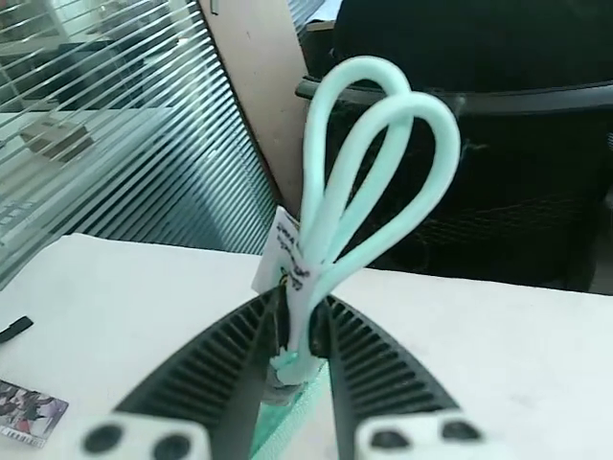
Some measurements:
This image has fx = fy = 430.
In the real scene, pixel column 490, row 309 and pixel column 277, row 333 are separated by 39.1 centimeters, point to point.
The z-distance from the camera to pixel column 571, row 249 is 74.7 centimeters.
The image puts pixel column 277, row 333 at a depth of 12.5 centimeters.
